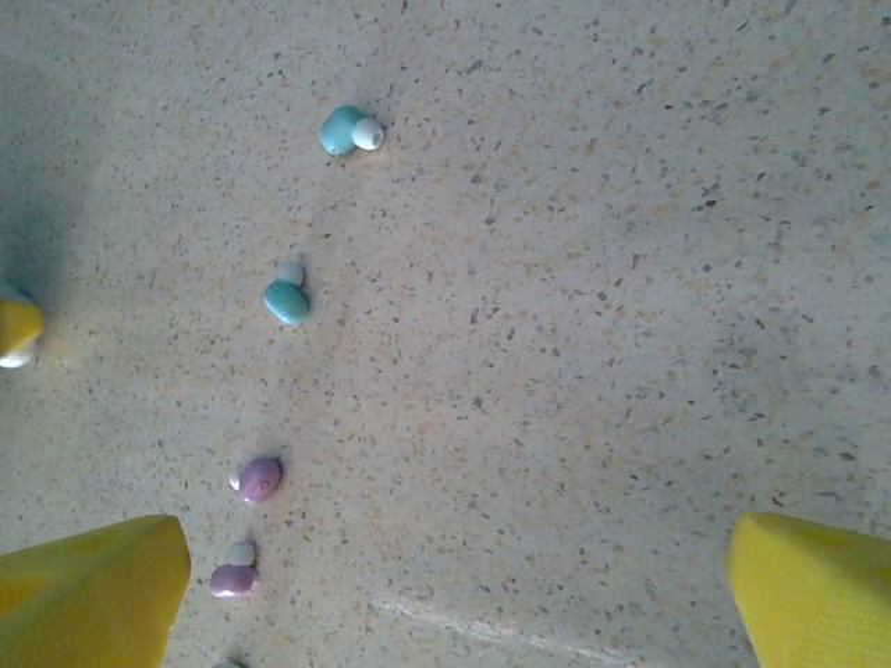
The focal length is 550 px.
Determine whether the teal buds at x=286, y=301 is within 39cm of the end-effector fingertips. Answer: Yes.
